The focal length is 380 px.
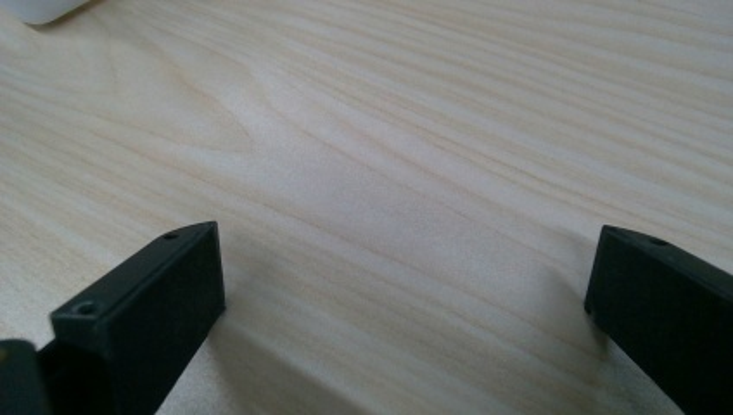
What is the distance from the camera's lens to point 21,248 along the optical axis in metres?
0.103

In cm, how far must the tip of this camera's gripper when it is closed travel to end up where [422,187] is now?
1.5

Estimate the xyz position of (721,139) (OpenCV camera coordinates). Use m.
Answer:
(0.114, -0.022, 0.120)

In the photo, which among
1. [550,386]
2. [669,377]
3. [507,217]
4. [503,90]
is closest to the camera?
[669,377]

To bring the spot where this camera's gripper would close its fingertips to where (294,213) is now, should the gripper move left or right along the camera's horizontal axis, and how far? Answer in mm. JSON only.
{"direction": "left", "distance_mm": 29}

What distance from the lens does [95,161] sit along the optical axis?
0.381ft

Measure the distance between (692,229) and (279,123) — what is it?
0.127m

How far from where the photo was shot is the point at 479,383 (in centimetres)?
8.9

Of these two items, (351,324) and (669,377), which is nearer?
(669,377)

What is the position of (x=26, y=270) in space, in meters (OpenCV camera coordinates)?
(-0.091, 0.017, 0.100)

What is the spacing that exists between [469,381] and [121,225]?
10.2 cm

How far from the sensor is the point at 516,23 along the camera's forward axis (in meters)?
0.145

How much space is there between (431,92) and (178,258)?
0.097 meters

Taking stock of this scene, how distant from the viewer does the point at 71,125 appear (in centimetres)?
12.2

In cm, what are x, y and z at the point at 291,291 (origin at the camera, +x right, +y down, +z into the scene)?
(-1.9, 2.2, 9.8)

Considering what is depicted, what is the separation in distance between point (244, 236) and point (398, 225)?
43 mm

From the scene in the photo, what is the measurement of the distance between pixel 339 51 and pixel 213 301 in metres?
0.100

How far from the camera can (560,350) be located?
0.092 m

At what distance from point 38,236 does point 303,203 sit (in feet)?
0.243

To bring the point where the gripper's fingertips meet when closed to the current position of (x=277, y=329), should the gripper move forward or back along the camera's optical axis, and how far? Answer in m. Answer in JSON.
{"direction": "back", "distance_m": 0.019}

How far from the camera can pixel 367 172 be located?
0.115m

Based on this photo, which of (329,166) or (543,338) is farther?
(329,166)

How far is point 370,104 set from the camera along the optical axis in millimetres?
127

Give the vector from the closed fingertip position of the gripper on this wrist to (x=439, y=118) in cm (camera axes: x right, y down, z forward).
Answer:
(1.6, -3.6, 1.2)

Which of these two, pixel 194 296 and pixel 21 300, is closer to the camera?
pixel 194 296

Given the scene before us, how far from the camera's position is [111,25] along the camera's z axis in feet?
0.472

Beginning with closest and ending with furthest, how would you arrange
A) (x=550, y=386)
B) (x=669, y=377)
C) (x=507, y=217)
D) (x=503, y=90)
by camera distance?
1. (x=669, y=377)
2. (x=550, y=386)
3. (x=507, y=217)
4. (x=503, y=90)
